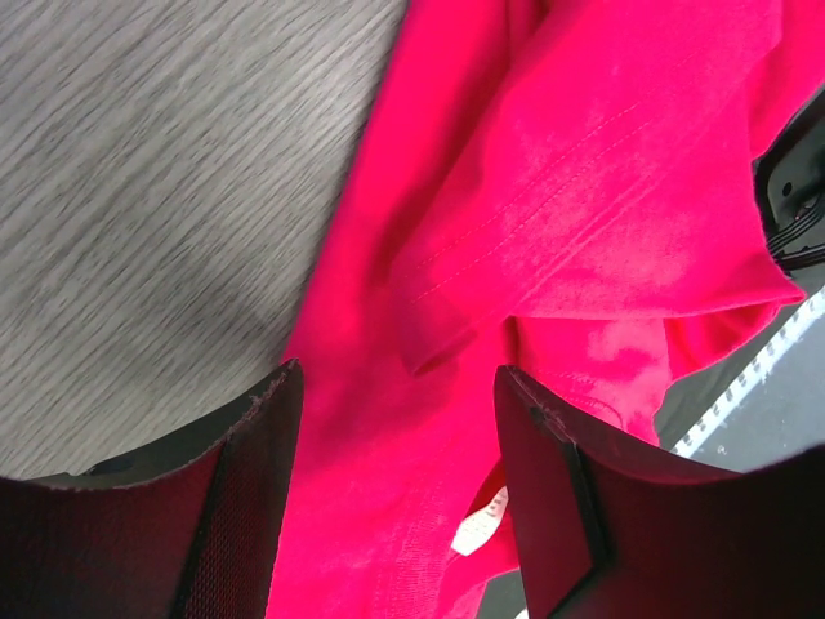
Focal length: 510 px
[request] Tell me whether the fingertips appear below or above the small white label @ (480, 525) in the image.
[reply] above
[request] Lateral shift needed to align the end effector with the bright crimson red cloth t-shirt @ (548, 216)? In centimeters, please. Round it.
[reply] 4 cm to the right
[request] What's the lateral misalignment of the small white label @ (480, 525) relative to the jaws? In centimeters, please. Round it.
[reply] 3 cm to the right
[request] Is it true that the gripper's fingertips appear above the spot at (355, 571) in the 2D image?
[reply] yes
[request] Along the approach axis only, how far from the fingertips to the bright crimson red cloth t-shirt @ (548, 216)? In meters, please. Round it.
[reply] 0.03 m
